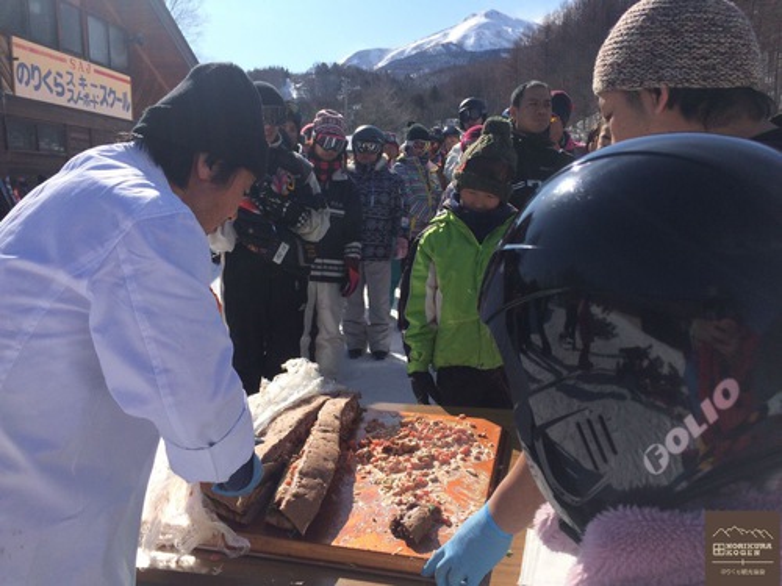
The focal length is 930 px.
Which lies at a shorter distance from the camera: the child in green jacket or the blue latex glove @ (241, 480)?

The blue latex glove

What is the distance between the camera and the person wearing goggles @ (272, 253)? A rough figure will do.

About 387 centimeters

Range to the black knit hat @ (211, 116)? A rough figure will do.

About 199 centimeters

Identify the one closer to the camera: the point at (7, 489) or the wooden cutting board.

The point at (7, 489)

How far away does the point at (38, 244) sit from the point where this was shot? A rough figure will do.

About 174 centimeters

